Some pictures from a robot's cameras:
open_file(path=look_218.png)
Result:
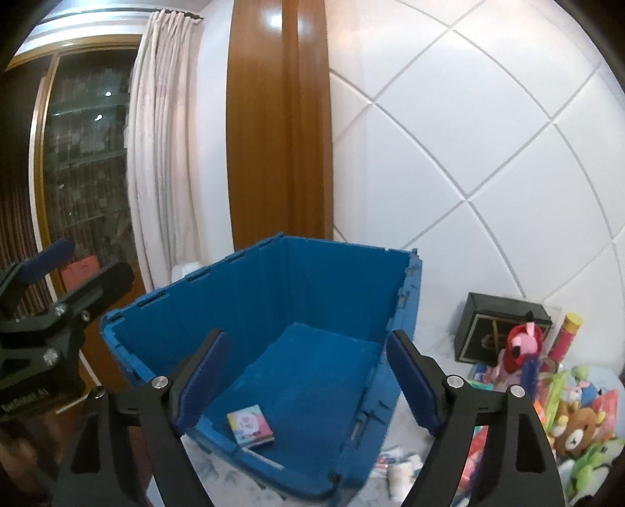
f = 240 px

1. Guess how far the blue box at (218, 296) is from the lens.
507 millimeters
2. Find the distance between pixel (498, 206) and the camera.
520 millimeters
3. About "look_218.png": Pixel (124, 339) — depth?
301 millimeters
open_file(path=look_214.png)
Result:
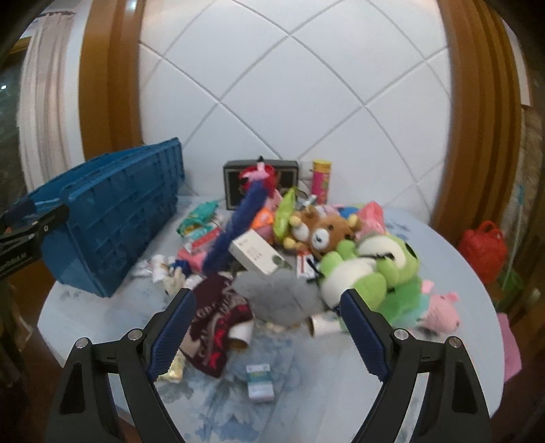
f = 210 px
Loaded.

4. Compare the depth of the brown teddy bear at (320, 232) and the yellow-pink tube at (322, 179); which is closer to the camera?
the brown teddy bear
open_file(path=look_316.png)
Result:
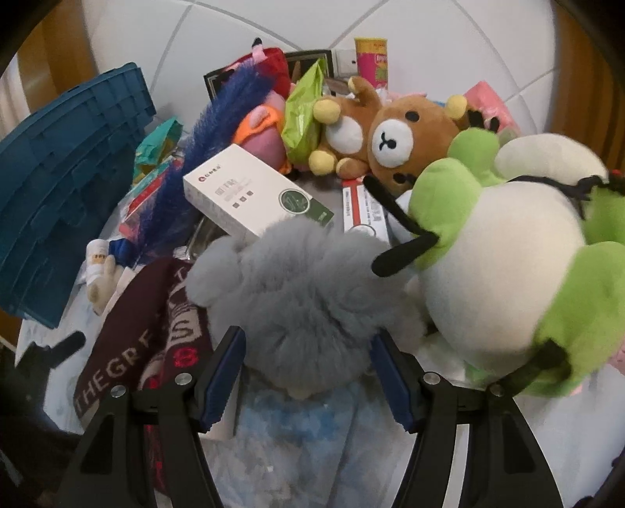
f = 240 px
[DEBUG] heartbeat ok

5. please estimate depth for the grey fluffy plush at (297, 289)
117 millimeters
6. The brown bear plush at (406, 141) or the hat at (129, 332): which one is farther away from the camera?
the brown bear plush
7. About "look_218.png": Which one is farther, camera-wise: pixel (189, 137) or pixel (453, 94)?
pixel (189, 137)
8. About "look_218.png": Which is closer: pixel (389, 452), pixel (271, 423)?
pixel (389, 452)
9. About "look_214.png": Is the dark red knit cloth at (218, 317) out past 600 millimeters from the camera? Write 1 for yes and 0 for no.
0
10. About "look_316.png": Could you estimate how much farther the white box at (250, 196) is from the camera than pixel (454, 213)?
119 millimeters
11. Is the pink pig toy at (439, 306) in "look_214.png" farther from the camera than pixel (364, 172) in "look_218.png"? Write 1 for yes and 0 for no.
0
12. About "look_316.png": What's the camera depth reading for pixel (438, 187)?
103 millimeters
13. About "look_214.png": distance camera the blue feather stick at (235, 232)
503 millimeters
